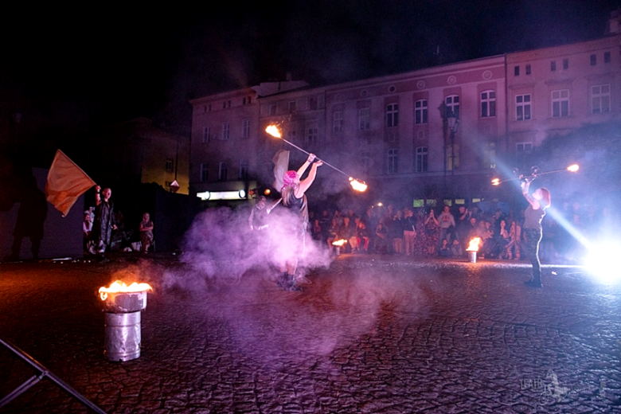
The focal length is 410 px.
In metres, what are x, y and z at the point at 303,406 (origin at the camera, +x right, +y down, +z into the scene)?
(-0.05, 1.35, 2.78)

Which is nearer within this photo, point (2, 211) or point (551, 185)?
point (2, 211)

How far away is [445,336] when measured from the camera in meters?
4.48

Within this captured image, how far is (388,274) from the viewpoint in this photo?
393 inches

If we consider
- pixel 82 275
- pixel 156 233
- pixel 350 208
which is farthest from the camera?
pixel 350 208

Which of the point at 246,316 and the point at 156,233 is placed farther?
the point at 156,233

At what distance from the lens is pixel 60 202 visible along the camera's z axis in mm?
12117

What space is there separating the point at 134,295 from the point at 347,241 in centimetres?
1474

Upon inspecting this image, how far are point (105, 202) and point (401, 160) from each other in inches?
902

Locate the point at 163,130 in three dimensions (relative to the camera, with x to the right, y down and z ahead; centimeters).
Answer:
(-1569, -821, 4372)

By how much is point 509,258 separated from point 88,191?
17.3 metres

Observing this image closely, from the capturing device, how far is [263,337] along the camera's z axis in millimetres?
4398

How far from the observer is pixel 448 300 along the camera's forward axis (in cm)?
655

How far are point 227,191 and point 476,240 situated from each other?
28757 mm

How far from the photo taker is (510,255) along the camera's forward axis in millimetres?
14828

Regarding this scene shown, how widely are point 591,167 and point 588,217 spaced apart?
25.9ft

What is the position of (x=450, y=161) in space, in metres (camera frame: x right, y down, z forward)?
(9.98, -3.27, 29.22)

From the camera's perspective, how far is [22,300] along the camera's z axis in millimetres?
6336

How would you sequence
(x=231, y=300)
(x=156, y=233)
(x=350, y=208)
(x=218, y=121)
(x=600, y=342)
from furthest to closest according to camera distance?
(x=218, y=121)
(x=350, y=208)
(x=156, y=233)
(x=231, y=300)
(x=600, y=342)

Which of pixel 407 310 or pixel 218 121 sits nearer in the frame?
pixel 407 310

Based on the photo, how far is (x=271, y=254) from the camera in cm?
797

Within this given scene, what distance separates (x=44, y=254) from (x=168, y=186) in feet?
104

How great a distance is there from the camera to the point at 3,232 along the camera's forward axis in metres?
12.7
